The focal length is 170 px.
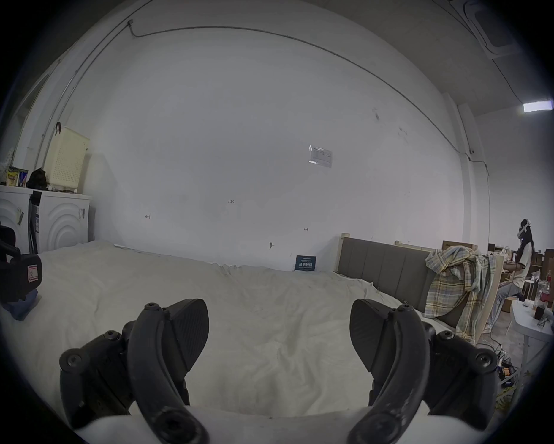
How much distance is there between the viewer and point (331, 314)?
0.588 metres

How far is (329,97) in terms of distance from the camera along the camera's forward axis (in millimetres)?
1368

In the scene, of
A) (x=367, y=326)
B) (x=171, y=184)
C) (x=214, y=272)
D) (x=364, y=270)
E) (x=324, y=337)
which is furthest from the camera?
(x=171, y=184)

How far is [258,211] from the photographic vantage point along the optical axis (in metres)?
1.240

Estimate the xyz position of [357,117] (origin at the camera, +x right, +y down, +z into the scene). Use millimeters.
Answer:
(858, -1118, 1452)

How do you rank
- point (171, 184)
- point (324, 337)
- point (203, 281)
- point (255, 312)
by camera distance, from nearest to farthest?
point (324, 337), point (255, 312), point (203, 281), point (171, 184)

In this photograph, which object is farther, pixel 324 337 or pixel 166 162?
pixel 166 162

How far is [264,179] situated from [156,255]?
95.8 centimetres

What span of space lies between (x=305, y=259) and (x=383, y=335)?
131.9cm

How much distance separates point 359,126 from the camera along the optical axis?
4.783ft

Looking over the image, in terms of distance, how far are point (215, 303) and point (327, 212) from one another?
43.90 inches

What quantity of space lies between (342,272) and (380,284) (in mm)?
415

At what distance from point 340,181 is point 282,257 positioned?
0.830 meters

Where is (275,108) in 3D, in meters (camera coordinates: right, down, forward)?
(-0.011, -0.978, 1.248)

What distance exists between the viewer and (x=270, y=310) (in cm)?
58.2

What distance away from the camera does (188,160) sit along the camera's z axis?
3.630 feet

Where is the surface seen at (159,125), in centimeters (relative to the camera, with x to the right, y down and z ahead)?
(-97.4, -80.1, 102.4)

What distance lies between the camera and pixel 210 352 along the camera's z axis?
0.316 meters

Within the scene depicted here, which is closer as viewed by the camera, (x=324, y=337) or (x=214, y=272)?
(x=324, y=337)

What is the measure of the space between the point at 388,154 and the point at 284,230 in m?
1.503

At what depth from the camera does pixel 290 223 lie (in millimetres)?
1300

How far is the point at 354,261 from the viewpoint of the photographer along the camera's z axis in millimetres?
1107

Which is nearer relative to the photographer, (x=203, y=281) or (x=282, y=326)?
(x=282, y=326)
